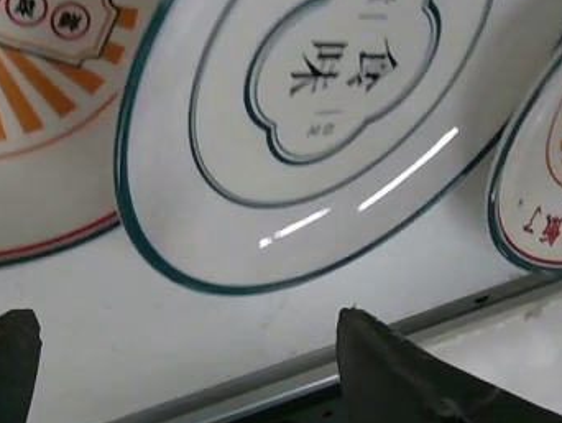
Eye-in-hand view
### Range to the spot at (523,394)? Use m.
0.507m

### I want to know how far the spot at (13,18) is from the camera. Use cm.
17.3cm

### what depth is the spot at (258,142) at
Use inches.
9.3in

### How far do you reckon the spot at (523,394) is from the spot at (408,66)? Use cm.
35.5cm

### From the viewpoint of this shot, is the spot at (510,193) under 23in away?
Yes

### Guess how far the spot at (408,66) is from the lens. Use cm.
24.3cm

